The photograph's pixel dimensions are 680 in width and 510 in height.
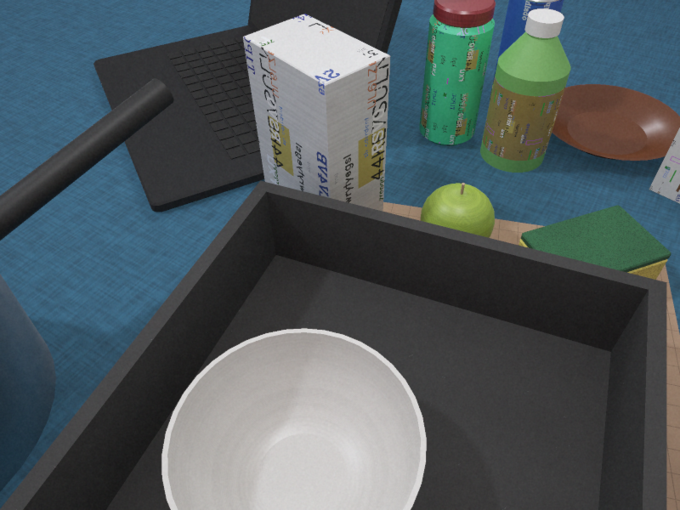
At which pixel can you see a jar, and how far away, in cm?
(456, 69), 52.4 cm

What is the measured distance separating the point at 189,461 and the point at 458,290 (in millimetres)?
228

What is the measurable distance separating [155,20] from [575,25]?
0.62 m

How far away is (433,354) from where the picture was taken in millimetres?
408

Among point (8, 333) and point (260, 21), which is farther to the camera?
point (260, 21)

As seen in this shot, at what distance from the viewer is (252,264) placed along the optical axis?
443mm

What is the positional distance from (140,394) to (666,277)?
0.42 m

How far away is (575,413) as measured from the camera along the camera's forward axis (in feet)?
1.23

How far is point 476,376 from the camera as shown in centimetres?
39.5

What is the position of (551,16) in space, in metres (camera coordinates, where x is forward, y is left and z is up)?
(0.476, -0.184, 0.207)

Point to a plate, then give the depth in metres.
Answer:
(615, 122), 0.611 metres

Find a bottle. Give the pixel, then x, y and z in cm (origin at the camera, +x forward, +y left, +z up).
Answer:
(526,95), at (49.9, -17.0, 14.5)

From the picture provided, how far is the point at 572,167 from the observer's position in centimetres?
56.4

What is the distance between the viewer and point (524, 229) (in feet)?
1.65

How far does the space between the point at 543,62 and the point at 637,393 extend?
0.985 ft

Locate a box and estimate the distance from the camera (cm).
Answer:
(320, 110), 40.0 cm

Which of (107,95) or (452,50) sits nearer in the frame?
(452,50)

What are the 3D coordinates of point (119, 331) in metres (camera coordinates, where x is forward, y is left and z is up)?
(0.433, 0.174, -0.061)

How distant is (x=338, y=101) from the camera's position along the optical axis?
39.8cm

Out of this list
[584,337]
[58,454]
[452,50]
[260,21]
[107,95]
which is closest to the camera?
[58,454]

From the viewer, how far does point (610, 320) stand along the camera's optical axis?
385 millimetres
